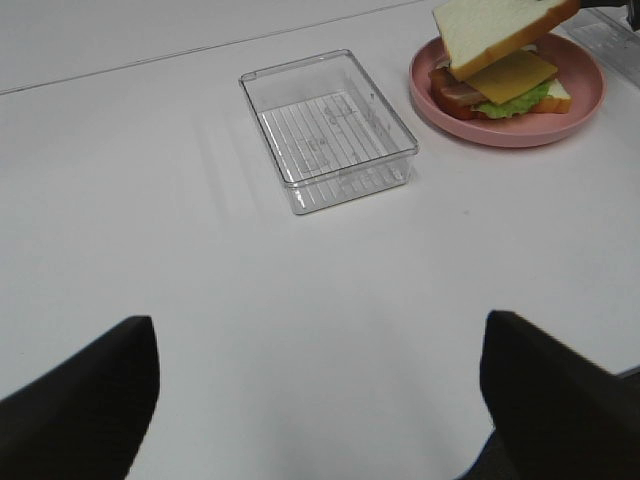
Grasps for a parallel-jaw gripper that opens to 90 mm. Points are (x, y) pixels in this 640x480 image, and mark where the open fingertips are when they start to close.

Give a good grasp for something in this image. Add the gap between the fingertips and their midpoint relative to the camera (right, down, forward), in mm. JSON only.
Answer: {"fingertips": [[253, 154], [278, 147]], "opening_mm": 27, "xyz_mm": [-55, -70, 516]}

